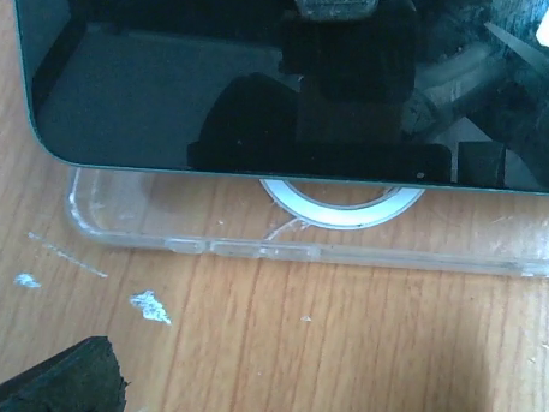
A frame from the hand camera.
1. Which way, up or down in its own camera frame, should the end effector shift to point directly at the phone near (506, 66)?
Up.
